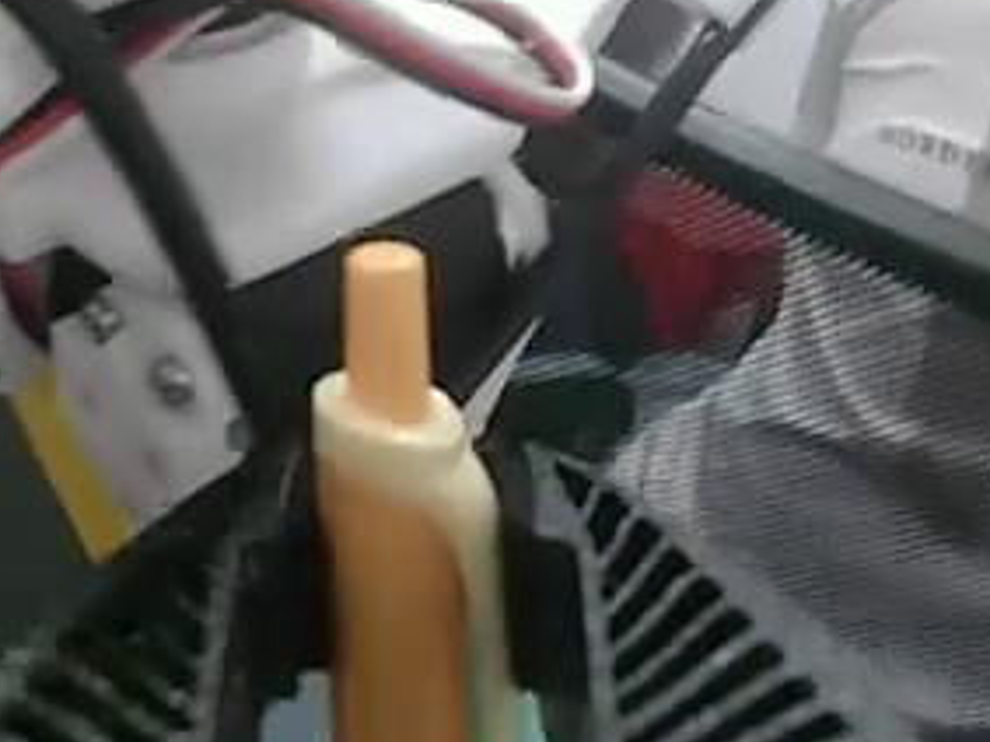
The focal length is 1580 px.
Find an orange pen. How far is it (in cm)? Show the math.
Position in the image: (397, 708)
Endpoints: (332, 686), (507, 677)
Size in the image = sqrt((507 - 332)^2 + (686 - 677)^2) = 175 px
True size ≈ 1.4 cm
Distance = focal length * true size / size in the image = 1580 * 1.4 / 175 = 12.6 cm
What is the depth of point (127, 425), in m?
0.164
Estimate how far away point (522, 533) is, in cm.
12.4
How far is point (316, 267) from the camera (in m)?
0.160
